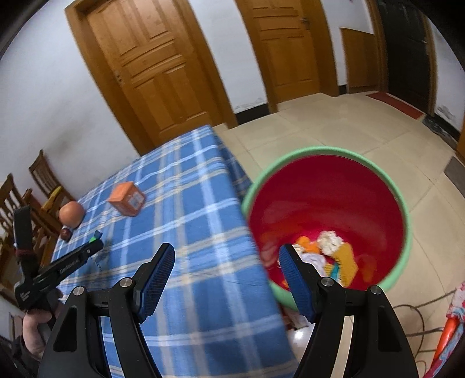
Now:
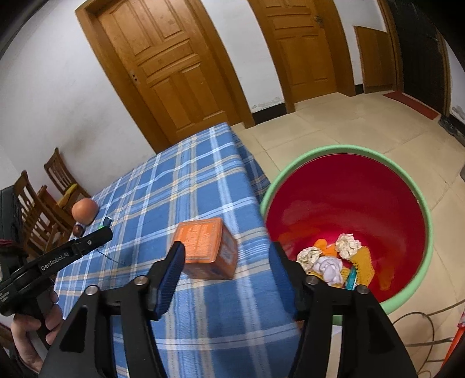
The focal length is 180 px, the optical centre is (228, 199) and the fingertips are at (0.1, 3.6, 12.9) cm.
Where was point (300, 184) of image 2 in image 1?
[281, 184]
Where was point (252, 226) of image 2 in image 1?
[236, 225]
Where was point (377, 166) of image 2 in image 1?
[357, 166]
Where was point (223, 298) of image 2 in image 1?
[210, 294]
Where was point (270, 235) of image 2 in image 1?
[253, 233]
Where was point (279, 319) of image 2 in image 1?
[265, 311]
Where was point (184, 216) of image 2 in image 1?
[170, 217]
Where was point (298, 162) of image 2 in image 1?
[279, 163]
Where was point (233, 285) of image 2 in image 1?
[220, 281]
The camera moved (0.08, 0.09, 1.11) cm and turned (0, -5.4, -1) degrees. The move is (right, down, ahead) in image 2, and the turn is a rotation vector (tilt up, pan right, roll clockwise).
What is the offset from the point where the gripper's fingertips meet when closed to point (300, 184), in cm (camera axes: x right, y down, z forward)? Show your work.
Same point in image 1: (281, 184)
Lens distortion: small
Corrected for the turn = (281, 184) rotated by (0, 5.4, 1) degrees = (300, 185)
Parallax in y = 185 − 184 = 1 px, too small to triangulate
Depth by eye ≈ 27.1 cm
Right of the camera ≈ 11.4 cm
Down from the camera ≈ -2.3 cm
From the fingertips = (right, down, depth) − fingertips = (11.4, -2.3, 27.1) − (0.1, 3.6, 12.9) = (11.3, -5.9, 14.2) cm
Between the fingers? no
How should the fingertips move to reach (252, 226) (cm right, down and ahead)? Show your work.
Same point in image 1: (236, 225)
Lens distortion: small
Corrected for the turn = (236, 225) rotated by (0, 5.4, 1) degrees = (253, 226)
Parallax in x = 253 − 252 = 1 px, too small to triangulate
Depth by eye ≈ 19.1 cm
Right of the camera = (x − centre x) × depth / focal length = (252 − 228) × 19.1 / 180 = 2.5 cm
Down from the camera = (y − centre y) × depth / focal length = (226 − 199) × 19.1 / 180 = 2.9 cm
From the fingertips = (right, down, depth) − fingertips = (2.5, 2.9, 19.1) − (0.1, 3.6, 12.9) = (2.4, -0.7, 6.2) cm
Between the fingers? no
